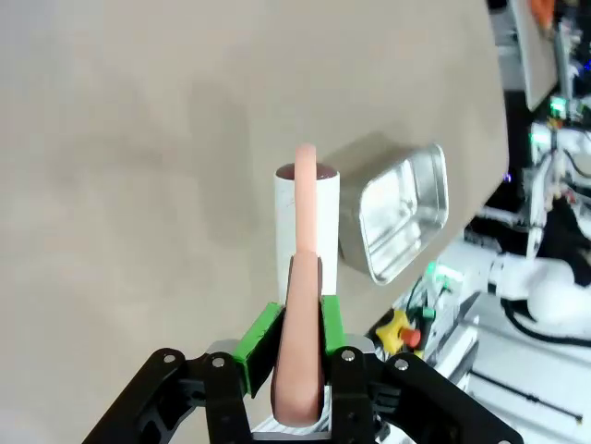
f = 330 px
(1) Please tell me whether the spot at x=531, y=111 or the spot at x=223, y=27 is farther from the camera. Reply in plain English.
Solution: The farther one is the spot at x=531, y=111.
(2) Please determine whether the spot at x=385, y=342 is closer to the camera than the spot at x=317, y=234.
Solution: No
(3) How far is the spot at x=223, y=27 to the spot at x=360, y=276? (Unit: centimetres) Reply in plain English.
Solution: 34.0 centimeters
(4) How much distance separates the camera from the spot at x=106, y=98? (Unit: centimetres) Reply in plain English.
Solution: Its depth is about 21.5 centimeters.
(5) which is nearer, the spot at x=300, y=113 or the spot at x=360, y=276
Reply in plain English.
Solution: That would be the spot at x=300, y=113.
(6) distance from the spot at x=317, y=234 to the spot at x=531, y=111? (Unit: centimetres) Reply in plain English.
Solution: I get 185.1 centimeters.
